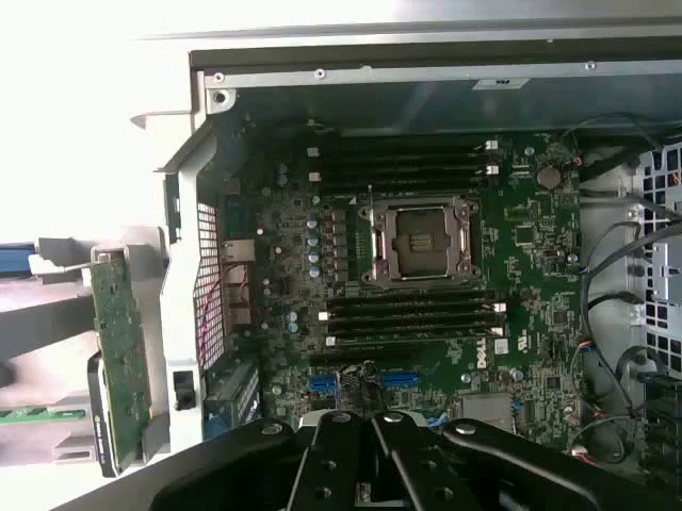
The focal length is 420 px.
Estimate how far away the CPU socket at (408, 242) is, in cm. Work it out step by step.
Physical size ≈ 8.3 cm
Edges: (373, 244), (470, 239)
Size in pixels = √((470 - 373)² + (244 - 239)²) = 97 px
Distance = focal length × physical size / size in pixels = 420 × 8.3 / 97 = 35.9 cm
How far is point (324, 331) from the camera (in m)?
0.359
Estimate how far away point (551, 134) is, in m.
0.361
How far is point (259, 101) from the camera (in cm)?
23.7
